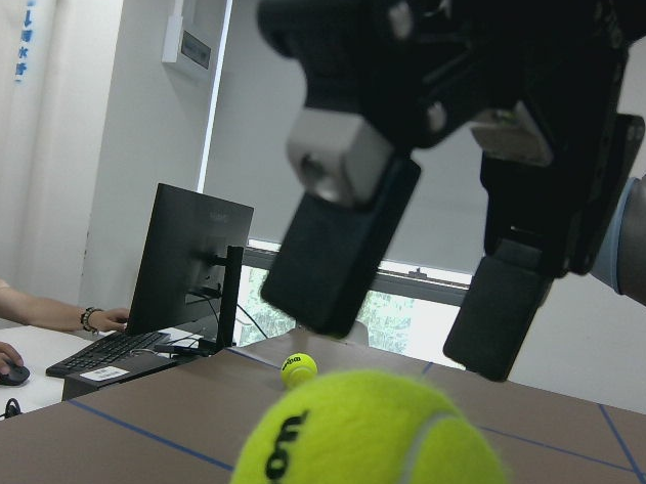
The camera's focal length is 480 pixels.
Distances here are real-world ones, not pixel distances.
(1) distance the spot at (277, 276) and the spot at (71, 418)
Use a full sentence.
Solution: The distance from the spot at (277, 276) to the spot at (71, 418) is 2 feet.
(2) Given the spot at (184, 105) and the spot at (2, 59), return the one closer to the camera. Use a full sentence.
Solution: Weighing the spot at (184, 105) against the spot at (2, 59) for camera distance, the nearer is the spot at (2, 59).
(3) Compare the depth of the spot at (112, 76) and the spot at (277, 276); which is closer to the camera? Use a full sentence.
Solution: Looking at the spot at (112, 76) and the spot at (277, 276), what sits nearer the lens is the spot at (277, 276).
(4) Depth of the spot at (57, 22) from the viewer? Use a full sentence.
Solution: Looking through the camera, the spot at (57, 22) is about 7 feet away.
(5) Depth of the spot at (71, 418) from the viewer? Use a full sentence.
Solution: In this image, the depth of the spot at (71, 418) is roughly 2 feet.
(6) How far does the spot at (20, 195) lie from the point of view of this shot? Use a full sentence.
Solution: Along the camera's viewing axis, the spot at (20, 195) is 7 feet out.
